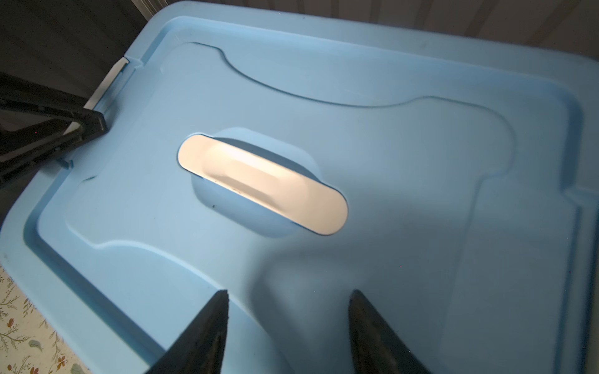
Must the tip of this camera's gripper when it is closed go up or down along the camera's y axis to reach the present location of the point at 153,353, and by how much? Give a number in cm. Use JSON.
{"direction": "down", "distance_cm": 3.0}

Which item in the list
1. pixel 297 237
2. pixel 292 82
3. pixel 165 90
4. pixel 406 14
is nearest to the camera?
pixel 297 237

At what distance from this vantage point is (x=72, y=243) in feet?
0.45

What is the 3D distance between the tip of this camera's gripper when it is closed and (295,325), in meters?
0.01

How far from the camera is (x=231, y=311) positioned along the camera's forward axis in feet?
0.34

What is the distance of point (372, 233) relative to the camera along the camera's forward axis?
10.2 cm

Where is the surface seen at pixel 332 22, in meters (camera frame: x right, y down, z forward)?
(0.030, -0.102, 0.143)

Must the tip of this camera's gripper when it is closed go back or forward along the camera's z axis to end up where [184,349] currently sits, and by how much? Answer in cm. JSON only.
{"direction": "back", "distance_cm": 3.2}

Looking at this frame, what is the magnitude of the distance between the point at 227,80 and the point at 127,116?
85mm

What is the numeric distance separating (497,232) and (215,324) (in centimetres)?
12.3

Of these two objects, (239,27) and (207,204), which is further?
(239,27)

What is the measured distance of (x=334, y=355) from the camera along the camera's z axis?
0.294ft

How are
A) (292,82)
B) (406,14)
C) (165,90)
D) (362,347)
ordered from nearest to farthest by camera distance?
(362,347)
(292,82)
(165,90)
(406,14)

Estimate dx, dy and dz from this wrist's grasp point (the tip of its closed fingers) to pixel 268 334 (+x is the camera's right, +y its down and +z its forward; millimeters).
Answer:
(-8, 16, 3)

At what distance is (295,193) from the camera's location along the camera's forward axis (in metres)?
0.11

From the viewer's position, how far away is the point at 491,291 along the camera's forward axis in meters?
0.09

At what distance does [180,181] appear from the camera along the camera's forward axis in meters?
0.13

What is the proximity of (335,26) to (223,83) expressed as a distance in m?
0.09

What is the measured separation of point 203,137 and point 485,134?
0.521 ft

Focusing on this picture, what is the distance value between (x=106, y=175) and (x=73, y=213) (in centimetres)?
3.1

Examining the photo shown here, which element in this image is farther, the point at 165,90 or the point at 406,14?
the point at 406,14

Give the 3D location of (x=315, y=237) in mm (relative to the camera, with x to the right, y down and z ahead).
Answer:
(14, 26, 106)

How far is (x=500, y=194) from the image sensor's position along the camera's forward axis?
0.10 meters

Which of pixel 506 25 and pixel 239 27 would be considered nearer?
pixel 239 27

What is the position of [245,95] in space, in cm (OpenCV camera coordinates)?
(-3.0, -5.6, 14.5)

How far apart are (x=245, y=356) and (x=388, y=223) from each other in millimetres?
89

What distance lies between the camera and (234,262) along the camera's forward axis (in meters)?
0.11
